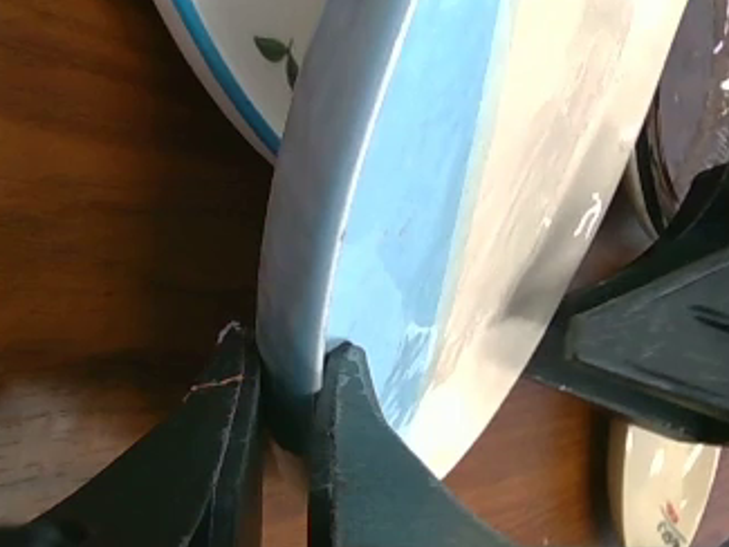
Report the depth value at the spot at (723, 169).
Depth: 0.312m.
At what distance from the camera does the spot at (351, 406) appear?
The depth is 0.112m.
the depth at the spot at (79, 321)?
It's about 0.155m away.
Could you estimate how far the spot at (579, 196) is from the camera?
Close to 0.267m.
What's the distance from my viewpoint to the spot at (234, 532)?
0.100m.
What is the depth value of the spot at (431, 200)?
The depth is 0.161m.
